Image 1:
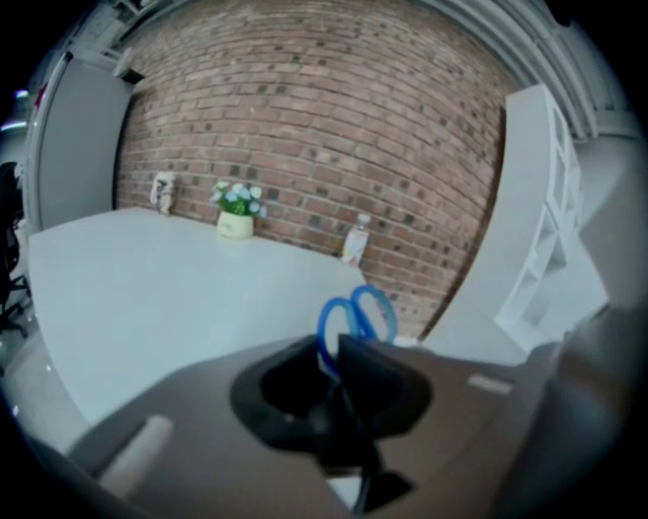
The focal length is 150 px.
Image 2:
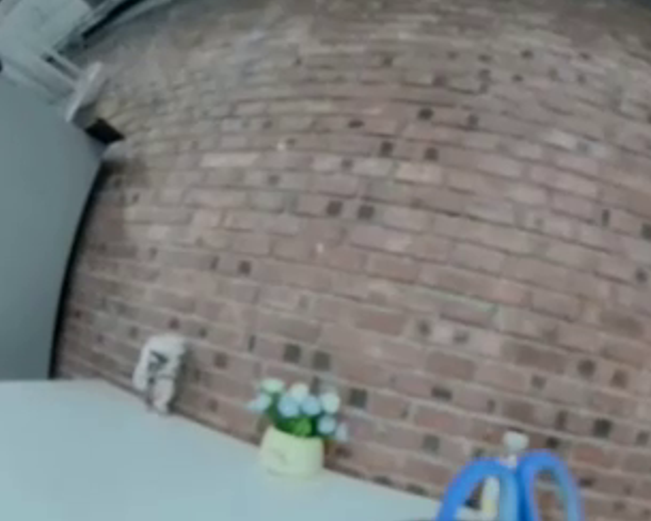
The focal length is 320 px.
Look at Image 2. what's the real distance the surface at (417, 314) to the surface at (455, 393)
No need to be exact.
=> The distance is about 19 centimetres.
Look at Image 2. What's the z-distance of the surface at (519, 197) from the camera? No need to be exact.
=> 65 centimetres.
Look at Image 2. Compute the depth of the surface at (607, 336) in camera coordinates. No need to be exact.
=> Its depth is about 48 centimetres.
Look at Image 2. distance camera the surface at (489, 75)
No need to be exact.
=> Estimated at 78 centimetres.
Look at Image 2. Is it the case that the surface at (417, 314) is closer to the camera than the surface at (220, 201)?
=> yes
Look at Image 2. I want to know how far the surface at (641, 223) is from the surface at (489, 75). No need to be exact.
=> approx 54 centimetres
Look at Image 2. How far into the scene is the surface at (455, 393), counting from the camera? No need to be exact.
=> It's 57 centimetres away.
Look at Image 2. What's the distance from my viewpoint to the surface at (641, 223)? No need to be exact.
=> Depth: 52 centimetres.
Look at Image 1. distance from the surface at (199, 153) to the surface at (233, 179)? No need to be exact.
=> Somewhere around 22 centimetres.
